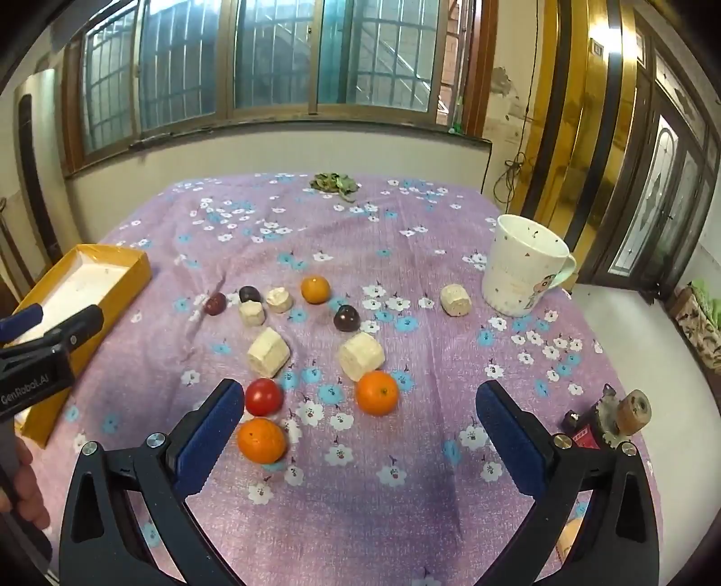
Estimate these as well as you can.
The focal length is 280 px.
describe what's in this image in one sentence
A gripper's two dark jaws reach over a table with a flowered cloth, where small fruits, pale chunks and a mug are spread out in a room with barred windows.
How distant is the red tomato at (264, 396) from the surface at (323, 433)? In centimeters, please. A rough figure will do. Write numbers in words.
Five centimetres.
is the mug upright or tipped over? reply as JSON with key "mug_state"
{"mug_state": "upright"}
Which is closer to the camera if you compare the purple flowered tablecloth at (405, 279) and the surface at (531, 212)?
The purple flowered tablecloth at (405, 279).
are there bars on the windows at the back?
Yes, there are bars.
